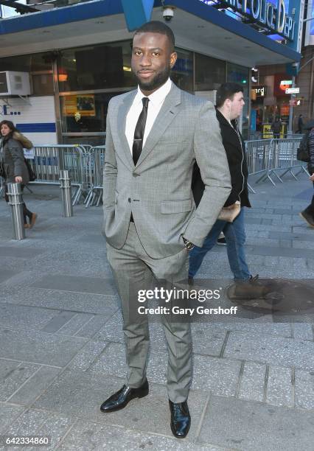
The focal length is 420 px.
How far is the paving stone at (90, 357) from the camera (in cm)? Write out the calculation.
Endpoints: (99, 340), (76, 370)
Actual span ≈ 28.0 cm
Span in pixels = √((99 - 76)² + (370 - 340)²) = 38 px
Distance from the camera = focal length · actual span / span in pixels = 420 · 28.0 / 38 = 309.5 cm
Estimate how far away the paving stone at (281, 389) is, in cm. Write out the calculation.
Endpoints: (279, 366), (279, 406)
Actual span ≈ 26.3 cm
Span in pixels = 406 - 366 = 40 px
Distance from the camera = focal length · actual span / span in pixels = 420 · 26.3 / 40 = 276.1 cm
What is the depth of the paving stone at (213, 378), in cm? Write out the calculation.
Endpoints: (193, 373), (238, 379)
Actual span ≈ 31.7 cm
Span in pixels = √((238 - 193)² + (379 - 373)²) = 45 px
Distance from the camera = focal length · actual span / span in pixels = 420 · 31.7 / 45 = 295.9 cm
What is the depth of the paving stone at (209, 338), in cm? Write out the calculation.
Endpoints: (192, 333), (226, 333)
Actual span ≈ 28.0 cm
Span in pixels = 226 - 192 = 34 px
Distance from the camera = focal length · actual span / span in pixels = 420 · 28.0 / 34 = 345.9 cm
